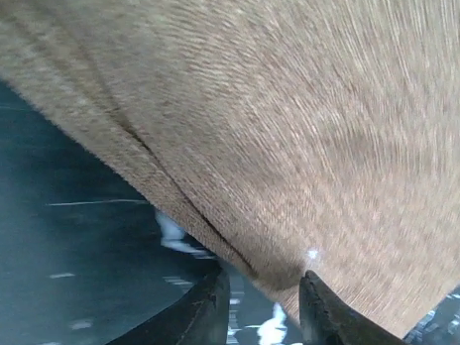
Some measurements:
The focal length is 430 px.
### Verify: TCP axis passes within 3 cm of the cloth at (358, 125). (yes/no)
no

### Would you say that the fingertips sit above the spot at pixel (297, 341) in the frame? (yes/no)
yes

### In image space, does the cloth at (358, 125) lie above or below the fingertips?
above

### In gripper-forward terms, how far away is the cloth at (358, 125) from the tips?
0.02 m

